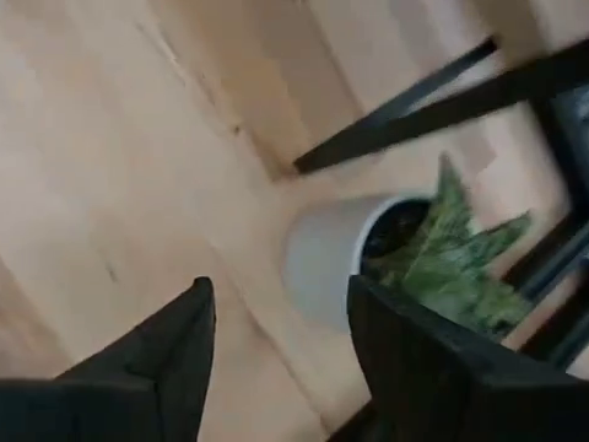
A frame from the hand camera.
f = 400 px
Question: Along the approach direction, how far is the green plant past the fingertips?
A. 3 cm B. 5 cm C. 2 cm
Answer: B. 5 cm

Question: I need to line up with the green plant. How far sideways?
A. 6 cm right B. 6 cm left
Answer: A. 6 cm right

